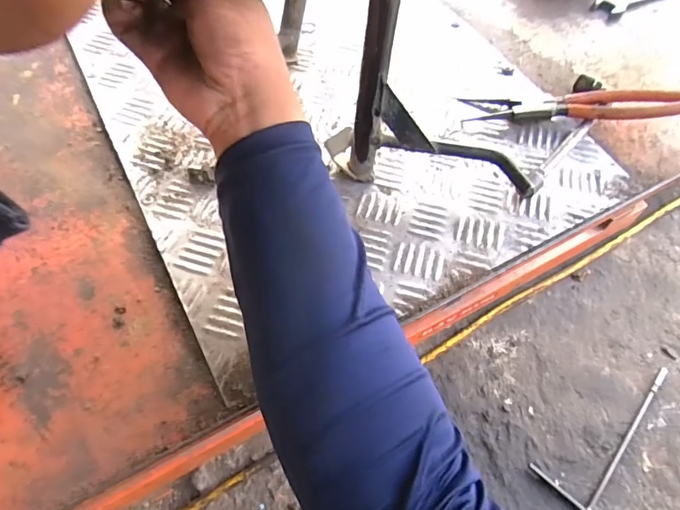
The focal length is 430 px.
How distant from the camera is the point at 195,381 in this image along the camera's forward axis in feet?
0.96

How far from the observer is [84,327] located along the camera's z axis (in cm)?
31.7

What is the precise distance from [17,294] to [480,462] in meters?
0.62

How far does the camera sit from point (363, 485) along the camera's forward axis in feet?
0.68

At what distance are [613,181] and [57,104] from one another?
20.89 inches

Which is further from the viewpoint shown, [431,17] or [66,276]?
[431,17]

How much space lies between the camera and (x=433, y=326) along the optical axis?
0.69 m

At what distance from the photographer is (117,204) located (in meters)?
0.38

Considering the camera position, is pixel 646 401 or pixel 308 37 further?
pixel 646 401

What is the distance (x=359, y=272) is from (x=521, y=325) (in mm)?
604

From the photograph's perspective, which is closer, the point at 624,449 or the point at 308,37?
the point at 308,37

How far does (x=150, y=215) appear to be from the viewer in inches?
14.46

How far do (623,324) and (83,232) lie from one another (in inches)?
32.79

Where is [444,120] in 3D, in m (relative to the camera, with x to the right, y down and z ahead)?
(0.103, -0.130, 0.426)

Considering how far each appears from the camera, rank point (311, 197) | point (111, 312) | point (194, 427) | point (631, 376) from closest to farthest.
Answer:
point (311, 197)
point (194, 427)
point (111, 312)
point (631, 376)

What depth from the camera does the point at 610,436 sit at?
64.0cm

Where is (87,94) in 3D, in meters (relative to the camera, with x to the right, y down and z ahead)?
(-0.246, -0.156, 0.447)

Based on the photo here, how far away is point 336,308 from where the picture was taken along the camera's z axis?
22.9cm

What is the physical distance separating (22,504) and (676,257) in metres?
1.04

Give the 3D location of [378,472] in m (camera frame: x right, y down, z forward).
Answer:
(0.020, 0.111, 0.209)

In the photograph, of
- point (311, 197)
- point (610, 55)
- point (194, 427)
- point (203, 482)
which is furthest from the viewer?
point (203, 482)

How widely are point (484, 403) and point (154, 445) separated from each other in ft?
1.81

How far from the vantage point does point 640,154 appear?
40.5 cm
